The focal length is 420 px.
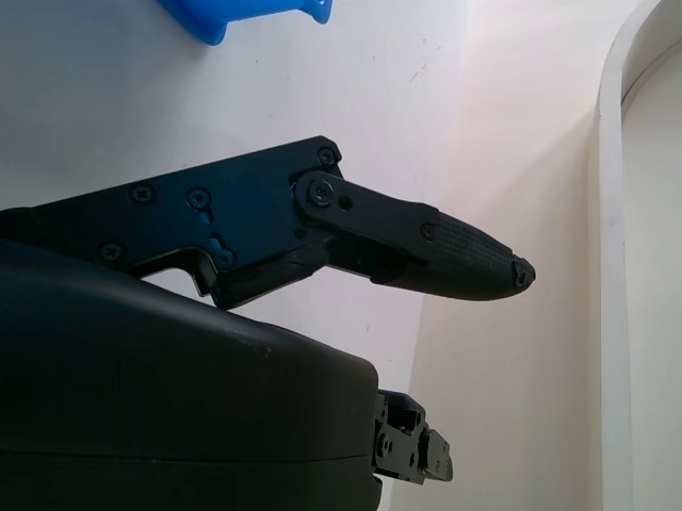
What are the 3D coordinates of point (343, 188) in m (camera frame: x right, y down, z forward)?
(-0.001, -0.014, 0.088)

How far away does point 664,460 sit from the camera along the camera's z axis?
0.65 m

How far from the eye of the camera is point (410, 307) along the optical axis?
584 mm

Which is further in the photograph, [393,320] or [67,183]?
[393,320]

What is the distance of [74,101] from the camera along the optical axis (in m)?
0.17

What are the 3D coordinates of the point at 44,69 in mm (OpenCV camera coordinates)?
(-116, -71, 158)

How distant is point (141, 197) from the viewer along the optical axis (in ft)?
0.25

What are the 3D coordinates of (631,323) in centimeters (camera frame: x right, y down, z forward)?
(50.1, 11.8, 73.8)

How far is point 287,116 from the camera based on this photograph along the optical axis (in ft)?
0.98

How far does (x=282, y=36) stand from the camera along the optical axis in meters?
0.29

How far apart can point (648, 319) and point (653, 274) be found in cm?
9.0

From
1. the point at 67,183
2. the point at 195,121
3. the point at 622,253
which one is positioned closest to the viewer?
the point at 67,183

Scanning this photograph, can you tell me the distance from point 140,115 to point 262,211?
0.488ft

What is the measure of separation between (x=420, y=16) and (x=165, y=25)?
48.2 cm

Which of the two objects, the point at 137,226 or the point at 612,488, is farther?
the point at 612,488

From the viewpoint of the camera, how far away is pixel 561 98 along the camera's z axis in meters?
1.01

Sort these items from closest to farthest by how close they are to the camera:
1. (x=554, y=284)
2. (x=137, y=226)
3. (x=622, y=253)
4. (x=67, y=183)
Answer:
(x=137, y=226), (x=67, y=183), (x=622, y=253), (x=554, y=284)

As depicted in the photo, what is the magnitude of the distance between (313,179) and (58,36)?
0.485 feet

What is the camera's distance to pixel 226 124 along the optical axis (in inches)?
9.63

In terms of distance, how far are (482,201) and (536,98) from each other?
0.31 meters

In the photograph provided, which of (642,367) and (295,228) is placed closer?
(295,228)

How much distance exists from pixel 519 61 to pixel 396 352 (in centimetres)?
90.3

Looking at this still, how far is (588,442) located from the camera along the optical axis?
716 millimetres
